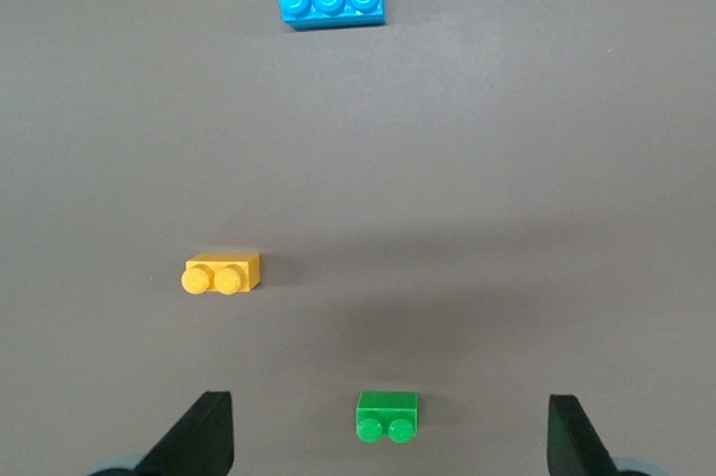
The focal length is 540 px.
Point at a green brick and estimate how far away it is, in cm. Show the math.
Pixel: (391, 415)
Endpoints: (356, 417), (418, 417)
Span in pixels = 418 - 356 = 62 px
Real span ≈ 6.4 cm
Depth = focal length · real span / span in pixels = 540 · 6.4 / 62 = 55.7 cm
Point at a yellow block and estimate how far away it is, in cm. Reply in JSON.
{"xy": [222, 276], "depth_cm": 52.0}
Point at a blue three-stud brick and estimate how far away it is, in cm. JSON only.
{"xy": [333, 0], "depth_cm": 48.6}
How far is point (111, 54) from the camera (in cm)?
53.7
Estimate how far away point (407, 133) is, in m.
0.552
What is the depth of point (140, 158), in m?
0.553
